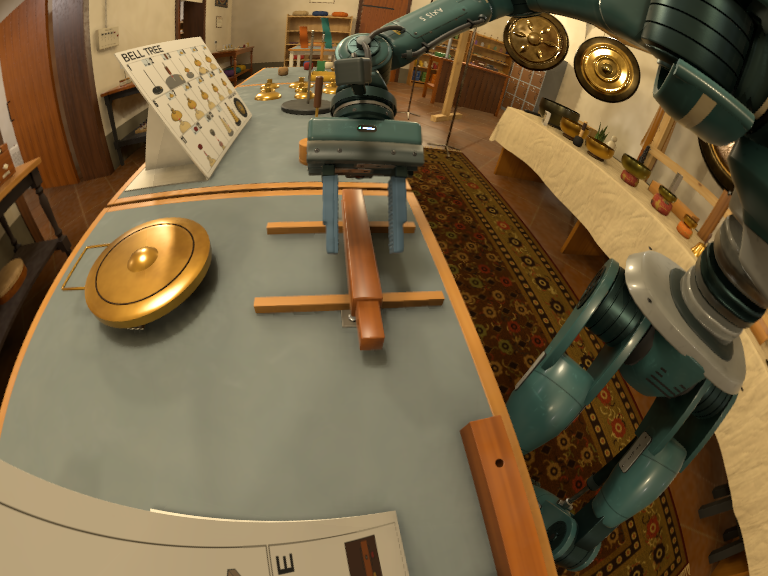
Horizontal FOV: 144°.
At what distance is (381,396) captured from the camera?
251 millimetres

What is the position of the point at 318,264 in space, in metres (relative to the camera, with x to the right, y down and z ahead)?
(-0.077, -0.028, 0.350)

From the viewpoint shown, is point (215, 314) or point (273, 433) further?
point (215, 314)

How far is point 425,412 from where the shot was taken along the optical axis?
246 mm

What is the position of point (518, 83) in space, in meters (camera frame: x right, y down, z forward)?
(2.831, -4.305, 4.970)

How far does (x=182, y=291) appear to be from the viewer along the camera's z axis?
0.25 meters

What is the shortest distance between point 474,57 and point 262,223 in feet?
25.68

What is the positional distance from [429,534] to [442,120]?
437.3cm

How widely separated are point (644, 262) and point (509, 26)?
3922mm

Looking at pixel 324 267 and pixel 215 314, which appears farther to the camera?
pixel 324 267

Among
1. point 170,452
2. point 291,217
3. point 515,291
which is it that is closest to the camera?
point 170,452

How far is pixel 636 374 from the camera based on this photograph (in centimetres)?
34.4

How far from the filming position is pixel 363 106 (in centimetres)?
25.1

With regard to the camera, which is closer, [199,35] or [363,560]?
[363,560]

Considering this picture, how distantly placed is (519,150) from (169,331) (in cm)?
255.8

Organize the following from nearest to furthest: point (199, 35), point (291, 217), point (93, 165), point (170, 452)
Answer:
1. point (170, 452)
2. point (291, 217)
3. point (93, 165)
4. point (199, 35)

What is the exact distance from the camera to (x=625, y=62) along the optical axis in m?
1.88

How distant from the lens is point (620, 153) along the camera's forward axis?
11.286 feet

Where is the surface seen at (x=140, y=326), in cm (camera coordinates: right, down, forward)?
(-25.7, 4.1, 24.8)

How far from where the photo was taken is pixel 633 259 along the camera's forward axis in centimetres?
34.5

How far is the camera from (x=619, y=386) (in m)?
1.15

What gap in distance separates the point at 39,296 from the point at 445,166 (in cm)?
320.0

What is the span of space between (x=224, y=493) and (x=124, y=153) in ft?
11.40
